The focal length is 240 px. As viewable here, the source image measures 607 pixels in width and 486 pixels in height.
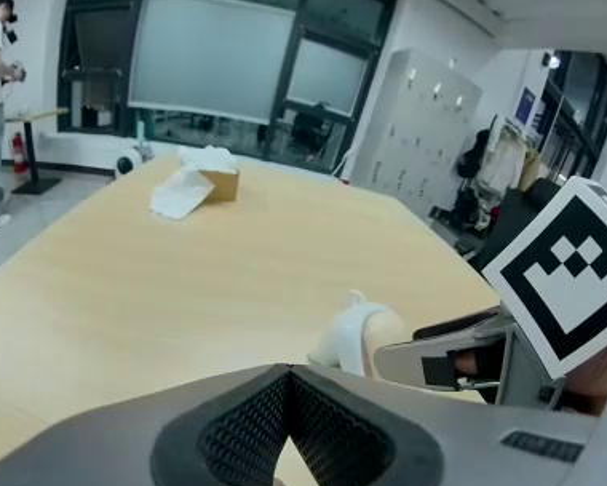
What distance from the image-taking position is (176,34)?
1777 millimetres

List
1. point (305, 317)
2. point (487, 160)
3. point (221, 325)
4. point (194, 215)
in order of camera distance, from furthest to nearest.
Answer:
point (487, 160)
point (194, 215)
point (305, 317)
point (221, 325)

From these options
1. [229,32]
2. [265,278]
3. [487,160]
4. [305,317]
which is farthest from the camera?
[487,160]

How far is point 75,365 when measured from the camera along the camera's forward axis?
155 mm

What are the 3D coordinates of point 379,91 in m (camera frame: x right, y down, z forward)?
(0.752, -1.469, 2.099)

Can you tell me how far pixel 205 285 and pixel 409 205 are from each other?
2.441 m

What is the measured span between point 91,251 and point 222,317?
224 millimetres

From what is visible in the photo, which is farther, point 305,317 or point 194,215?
point 194,215

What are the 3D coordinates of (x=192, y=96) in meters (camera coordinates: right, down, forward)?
(-1.134, -1.539, 2.145)

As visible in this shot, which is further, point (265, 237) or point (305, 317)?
point (265, 237)

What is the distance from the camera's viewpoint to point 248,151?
8.553ft

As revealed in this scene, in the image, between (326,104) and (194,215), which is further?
(326,104)

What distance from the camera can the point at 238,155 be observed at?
8.347ft

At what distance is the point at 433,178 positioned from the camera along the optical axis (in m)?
2.247

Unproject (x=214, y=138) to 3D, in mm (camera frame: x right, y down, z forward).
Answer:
(-981, -1184, 2477)

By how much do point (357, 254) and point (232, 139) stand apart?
2.505 metres

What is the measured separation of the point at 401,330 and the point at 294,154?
274.0 cm

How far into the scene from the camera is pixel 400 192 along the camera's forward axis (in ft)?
7.480

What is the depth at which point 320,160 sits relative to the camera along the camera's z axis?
2.809m

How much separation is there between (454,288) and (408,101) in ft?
6.433

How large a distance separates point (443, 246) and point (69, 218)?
3.105 feet

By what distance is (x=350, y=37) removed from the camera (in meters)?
2.089

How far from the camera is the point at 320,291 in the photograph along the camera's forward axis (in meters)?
0.364
